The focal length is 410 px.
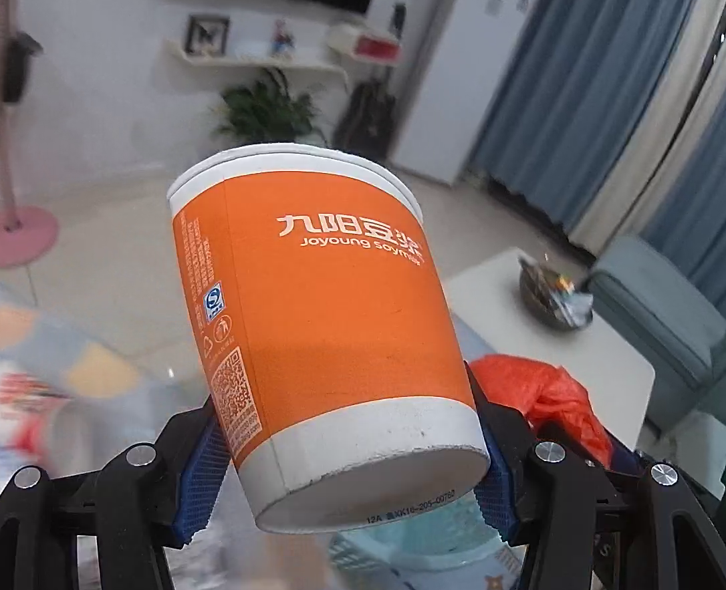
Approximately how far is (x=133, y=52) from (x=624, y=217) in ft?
8.839

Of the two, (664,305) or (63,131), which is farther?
(664,305)

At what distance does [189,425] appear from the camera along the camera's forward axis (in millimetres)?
87

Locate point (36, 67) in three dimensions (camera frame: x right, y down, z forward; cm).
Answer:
(-113.8, -77.7, 92.4)

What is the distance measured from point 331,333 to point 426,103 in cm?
246.1

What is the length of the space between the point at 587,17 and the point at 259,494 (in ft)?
9.294

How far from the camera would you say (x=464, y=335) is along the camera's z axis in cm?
91.9

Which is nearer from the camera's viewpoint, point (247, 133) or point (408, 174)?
point (247, 133)

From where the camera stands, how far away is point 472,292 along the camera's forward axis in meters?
1.060

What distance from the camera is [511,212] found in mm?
2709

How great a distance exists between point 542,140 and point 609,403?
194.0cm

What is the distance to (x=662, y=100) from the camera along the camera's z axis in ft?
5.586

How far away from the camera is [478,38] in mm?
1943

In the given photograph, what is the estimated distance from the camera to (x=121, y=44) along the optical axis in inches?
44.03

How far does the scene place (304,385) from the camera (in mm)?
78

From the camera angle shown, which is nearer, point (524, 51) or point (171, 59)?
point (171, 59)

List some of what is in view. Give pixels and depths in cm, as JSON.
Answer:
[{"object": "orange paper cup", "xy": [322, 325], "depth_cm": 8.2}]

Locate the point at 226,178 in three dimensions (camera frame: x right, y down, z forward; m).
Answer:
(-0.035, -0.029, 0.097)
